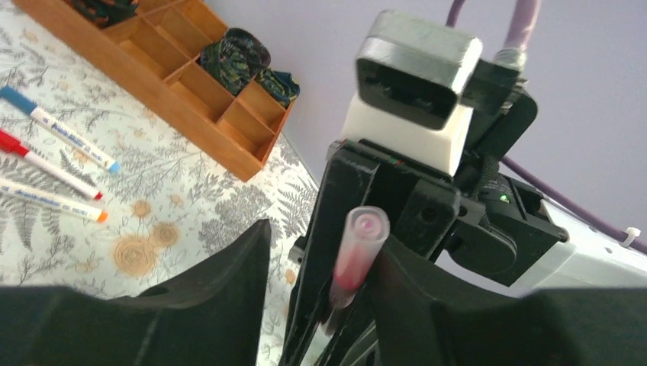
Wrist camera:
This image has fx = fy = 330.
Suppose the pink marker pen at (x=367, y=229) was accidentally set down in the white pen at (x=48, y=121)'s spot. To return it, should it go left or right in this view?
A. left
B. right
B. right

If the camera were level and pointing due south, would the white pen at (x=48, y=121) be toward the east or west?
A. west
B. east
B. east

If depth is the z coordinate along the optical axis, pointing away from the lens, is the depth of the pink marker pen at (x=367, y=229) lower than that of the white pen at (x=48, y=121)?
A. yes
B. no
A. yes

